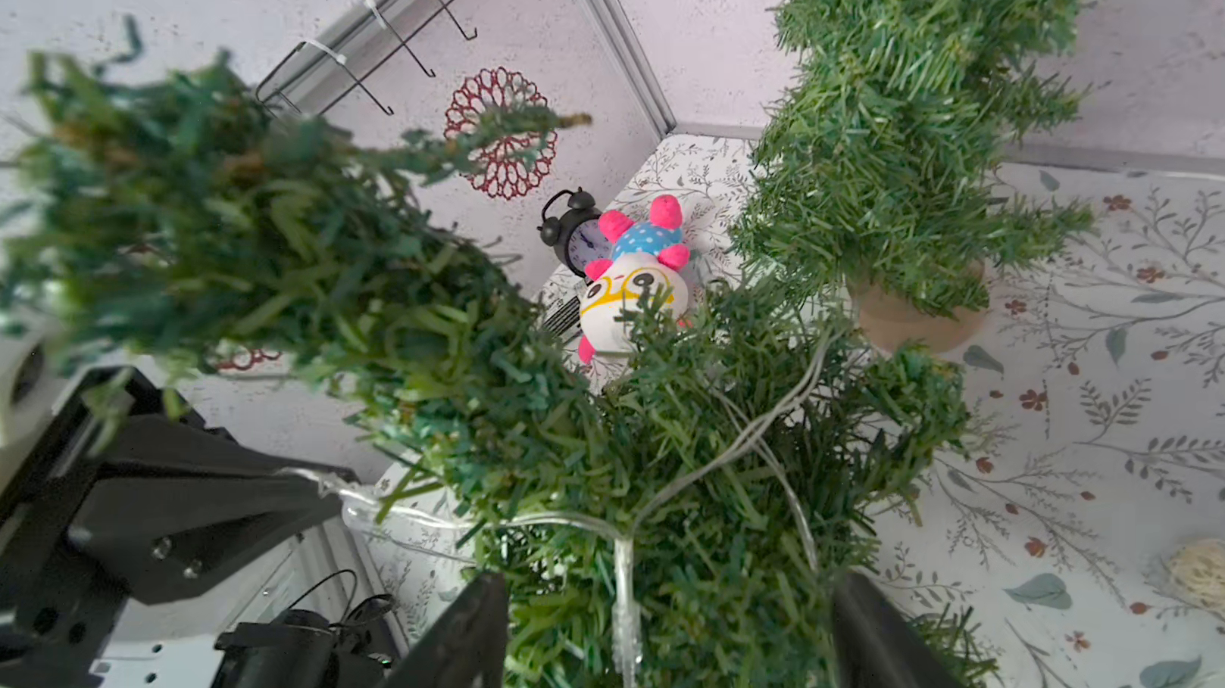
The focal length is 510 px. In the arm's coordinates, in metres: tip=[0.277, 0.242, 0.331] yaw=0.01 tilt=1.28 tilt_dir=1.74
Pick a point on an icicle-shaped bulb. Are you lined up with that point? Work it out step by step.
Icicle-shaped bulb: pixel (626, 625)
Spot straight below the gripper: (753, 659)
Gap right in the picture ≈ -0.026 m
Gap up in the picture ≈ 0.005 m
Picture right, in the arm's axes = (cos(yaw), sin(yaw)) = (cos(0.01), sin(0.01)) = (1.000, 0.010)
Picture up, in the arm's axes = (-sin(yaw), cos(yaw)) = (-0.010, 1.000)
Move = gap right × picture right + gap up × picture up = -0.026 × (1.000, 0.010) + 0.005 × (-0.010, 1.000) = (-0.026, 0.005) m
Target = tip + move = (0.277, 0.242) + (-0.026, 0.005) = (0.251, 0.247) m
Length of the move = √((-0.026)² + 0.005²) = 0.026 m
Lined up (within 0.02 m)? 0.026 ≥ 0.02, so no
